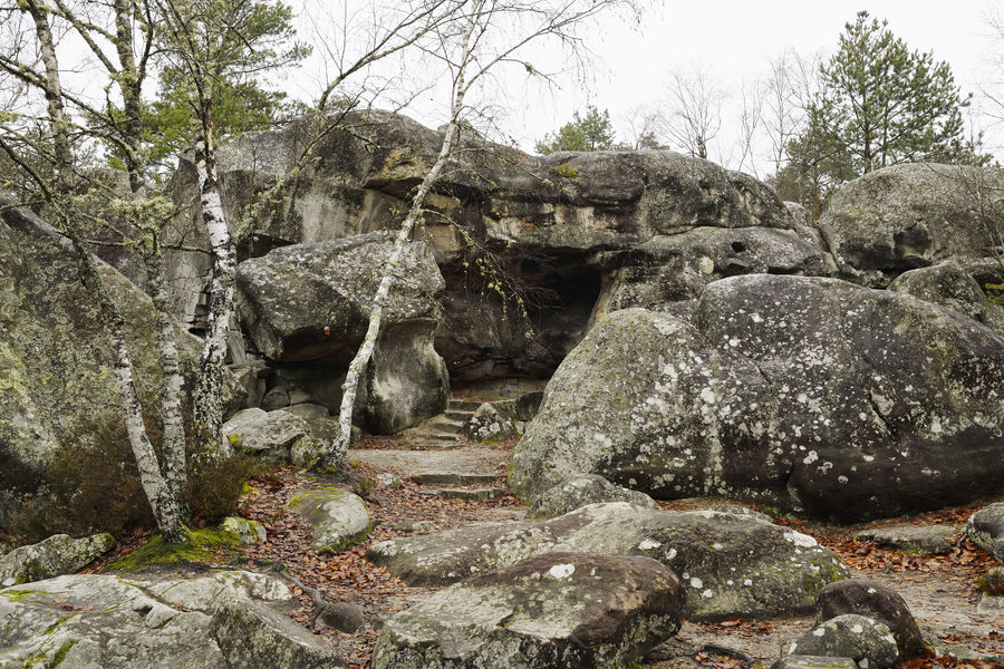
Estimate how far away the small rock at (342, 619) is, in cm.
508.6
